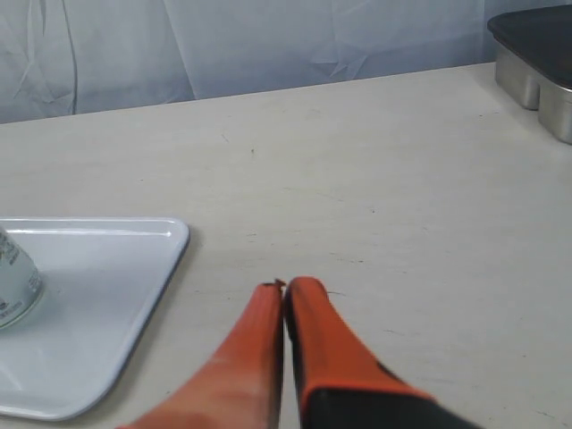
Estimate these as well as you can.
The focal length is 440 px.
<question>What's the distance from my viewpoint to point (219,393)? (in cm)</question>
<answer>7cm.</answer>
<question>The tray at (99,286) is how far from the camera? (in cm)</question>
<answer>Looks like 39cm.</answer>
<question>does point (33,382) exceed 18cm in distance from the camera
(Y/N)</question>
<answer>Y</answer>
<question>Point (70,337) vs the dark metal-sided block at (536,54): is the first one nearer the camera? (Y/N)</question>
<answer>Y</answer>
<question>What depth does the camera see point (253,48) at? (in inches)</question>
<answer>It's 27in away.</answer>
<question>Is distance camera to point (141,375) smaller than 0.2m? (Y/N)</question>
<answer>N</answer>
